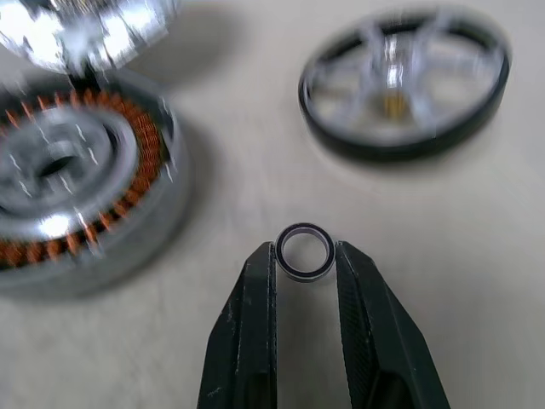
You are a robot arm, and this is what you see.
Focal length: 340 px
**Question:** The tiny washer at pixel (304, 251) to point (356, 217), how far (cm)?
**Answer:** 2.2

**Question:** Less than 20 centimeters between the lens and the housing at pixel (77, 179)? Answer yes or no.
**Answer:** Yes.

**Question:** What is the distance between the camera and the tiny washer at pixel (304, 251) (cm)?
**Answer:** 11.4

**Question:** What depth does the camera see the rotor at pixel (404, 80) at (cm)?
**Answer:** 12.4

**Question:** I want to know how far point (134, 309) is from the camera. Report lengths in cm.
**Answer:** 11.0

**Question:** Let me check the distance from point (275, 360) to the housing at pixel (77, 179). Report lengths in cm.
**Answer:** 9.4

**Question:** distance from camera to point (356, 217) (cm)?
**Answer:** 11.8

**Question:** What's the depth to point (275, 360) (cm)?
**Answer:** 6.5

